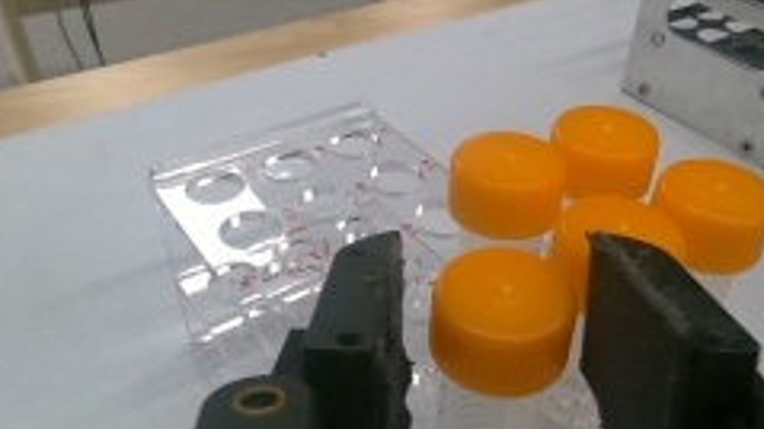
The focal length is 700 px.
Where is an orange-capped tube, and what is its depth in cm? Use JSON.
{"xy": [605, 142], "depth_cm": 13.0}
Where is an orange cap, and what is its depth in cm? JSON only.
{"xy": [503, 308], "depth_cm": 8.5}
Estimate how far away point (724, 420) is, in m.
0.074
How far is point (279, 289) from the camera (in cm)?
17.4
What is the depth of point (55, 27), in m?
1.442
